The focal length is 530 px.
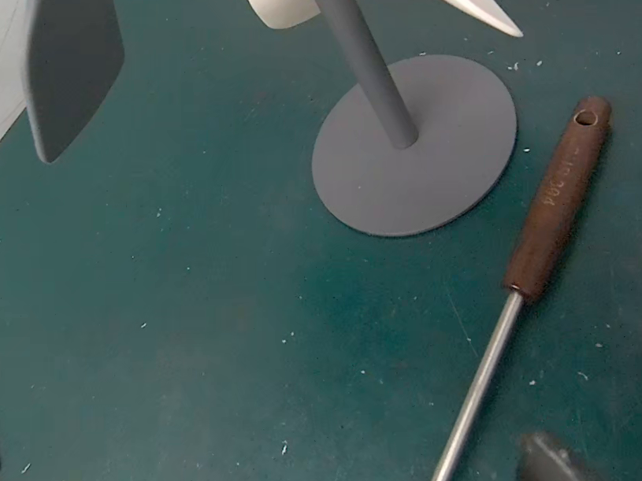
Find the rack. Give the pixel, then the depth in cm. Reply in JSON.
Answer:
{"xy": [415, 166], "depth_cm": 36.2}

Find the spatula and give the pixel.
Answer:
(68, 27)

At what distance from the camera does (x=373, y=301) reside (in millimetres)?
334

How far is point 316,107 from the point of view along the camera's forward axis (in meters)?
0.431

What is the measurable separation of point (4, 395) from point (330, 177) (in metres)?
0.315

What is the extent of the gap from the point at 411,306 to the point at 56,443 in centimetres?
26.8

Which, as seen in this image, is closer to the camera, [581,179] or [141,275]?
[581,179]

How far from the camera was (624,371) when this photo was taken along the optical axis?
0.890ft

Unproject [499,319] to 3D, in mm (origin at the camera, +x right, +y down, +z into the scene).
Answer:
(91, 36, 302)

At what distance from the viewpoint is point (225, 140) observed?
46.0 cm

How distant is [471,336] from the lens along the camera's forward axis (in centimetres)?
30.4

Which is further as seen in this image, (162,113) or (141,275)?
(162,113)

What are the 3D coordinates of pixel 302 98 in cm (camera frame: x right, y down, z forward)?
(-1.7, -11.5, 44.3)

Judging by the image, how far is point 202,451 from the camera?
1.096 feet

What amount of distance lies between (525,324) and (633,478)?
0.233ft

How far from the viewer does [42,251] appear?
496 millimetres

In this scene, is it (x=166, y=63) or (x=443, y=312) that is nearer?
(x=443, y=312)

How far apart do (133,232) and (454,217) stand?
0.889ft

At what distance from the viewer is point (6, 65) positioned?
0.663 meters
